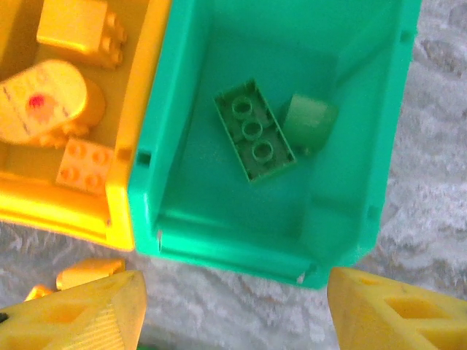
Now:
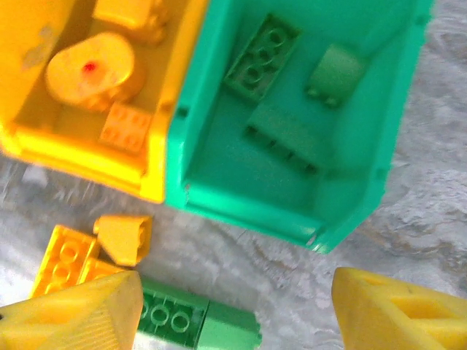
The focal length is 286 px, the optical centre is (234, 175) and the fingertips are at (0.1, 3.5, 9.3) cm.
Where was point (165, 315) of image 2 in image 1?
out of view
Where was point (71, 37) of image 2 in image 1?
[13, 65]
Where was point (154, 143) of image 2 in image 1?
[114, 193]
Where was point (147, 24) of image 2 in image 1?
[100, 48]
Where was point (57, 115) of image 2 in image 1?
[5, 155]
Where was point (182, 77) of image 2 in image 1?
[140, 117]
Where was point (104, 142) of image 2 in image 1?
[62, 184]
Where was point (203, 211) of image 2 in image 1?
[179, 257]
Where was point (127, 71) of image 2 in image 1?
[80, 104]
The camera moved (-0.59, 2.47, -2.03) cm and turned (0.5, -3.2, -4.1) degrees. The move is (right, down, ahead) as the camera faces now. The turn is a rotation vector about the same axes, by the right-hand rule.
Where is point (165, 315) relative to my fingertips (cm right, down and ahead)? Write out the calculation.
In image 1: out of view, so can't triangulate
Estimated depth ~ 21.0 cm
Right of the camera ~ -5.2 cm
Down from the camera ~ 10.4 cm
From the fingertips = (right, down, depth) - fingertips = (-5.2, 10.4, 21.0) - (0.1, 3.5, 9.3) = (-5.3, 6.9, 11.7) cm
Would the fingertips close on that exact spot? no
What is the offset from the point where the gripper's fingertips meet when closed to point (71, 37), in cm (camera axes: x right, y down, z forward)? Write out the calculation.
In image 1: (13, 65)
Lens distortion: small
Corrected for the turn = (13, 65) rotated by (-0.5, 3.2, 4.1) degrees = (46, 58)
Disparity in x = 46 - 71 = -25 px
Pixels from centre = 46 - 234 = -188 px
Depth = (focal length * move right - pixels from centre * move ahead) / disparity = (286 * (-0.59) - (-188) * (-2.03)) / (-25) = (-168.74 - 381.64) / (-25) = -550.38 / (-25) = 22.0 cm
Right of the camera ~ -12.7 cm
Down from the camera ~ -10.8 cm
From the fingertips = (right, down, depth) - fingertips = (-12.7, -10.8, 22.0) - (0.1, 3.5, 9.3) = (-12.8, -14.3, 12.7) cm
Would the fingertips close on that exact spot? no
